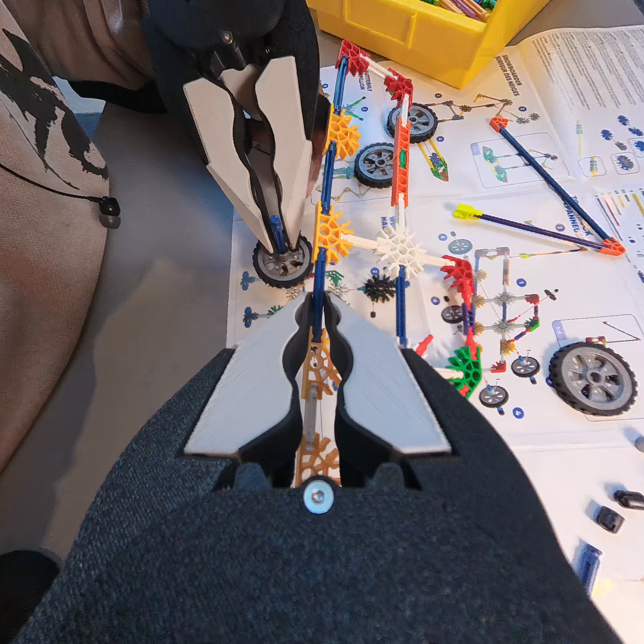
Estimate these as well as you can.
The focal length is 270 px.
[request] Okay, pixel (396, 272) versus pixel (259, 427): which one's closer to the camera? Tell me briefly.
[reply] It looks like pixel (259, 427) is nearer.
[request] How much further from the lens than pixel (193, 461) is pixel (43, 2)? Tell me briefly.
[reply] Roughly 16.5cm farther from the camera.
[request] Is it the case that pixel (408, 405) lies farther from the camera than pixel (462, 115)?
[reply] no
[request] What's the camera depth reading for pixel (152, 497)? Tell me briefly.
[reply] It's 5.5cm away.
